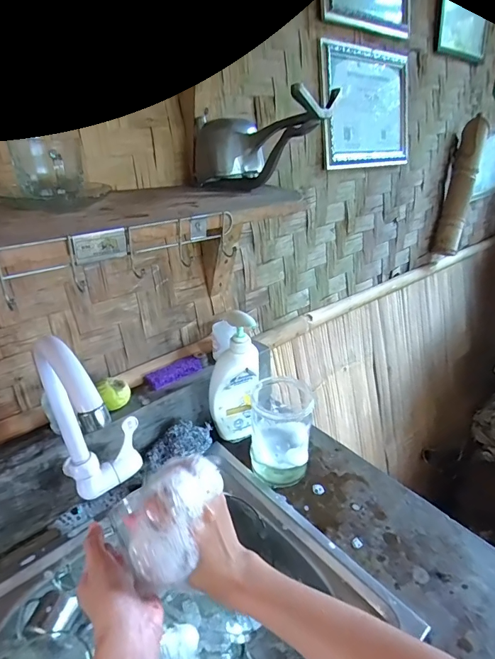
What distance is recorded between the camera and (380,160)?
104.6 centimetres

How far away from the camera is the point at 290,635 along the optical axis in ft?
1.05

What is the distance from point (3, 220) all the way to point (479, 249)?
5.848 feet

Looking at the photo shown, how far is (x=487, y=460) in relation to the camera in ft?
5.00

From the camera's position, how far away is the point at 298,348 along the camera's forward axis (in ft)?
3.16

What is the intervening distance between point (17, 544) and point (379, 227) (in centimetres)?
108.1

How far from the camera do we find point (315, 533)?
1.817 feet

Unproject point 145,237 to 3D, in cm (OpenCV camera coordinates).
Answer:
(-11.7, -10.6, 45.2)

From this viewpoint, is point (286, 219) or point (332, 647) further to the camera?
point (286, 219)

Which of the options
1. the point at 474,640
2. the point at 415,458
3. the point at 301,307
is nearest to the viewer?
the point at 474,640

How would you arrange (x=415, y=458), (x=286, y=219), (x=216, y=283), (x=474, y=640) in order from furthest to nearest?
(x=415, y=458) > (x=286, y=219) > (x=216, y=283) > (x=474, y=640)

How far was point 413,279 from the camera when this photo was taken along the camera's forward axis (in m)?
1.31

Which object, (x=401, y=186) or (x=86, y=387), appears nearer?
(x=86, y=387)

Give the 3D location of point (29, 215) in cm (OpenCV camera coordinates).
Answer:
(-24.6, -12.9, 44.5)

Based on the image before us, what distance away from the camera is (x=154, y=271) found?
27.27 inches

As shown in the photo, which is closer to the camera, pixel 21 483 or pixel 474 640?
pixel 474 640

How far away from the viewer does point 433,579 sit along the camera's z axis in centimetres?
50.7

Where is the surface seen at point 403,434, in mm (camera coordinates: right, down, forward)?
(519, 347, 1310)

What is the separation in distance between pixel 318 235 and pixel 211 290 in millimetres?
352

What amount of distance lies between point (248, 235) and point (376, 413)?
28.74 inches

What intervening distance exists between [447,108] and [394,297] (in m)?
0.64

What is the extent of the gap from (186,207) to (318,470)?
0.47 m

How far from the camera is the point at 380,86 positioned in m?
1.00
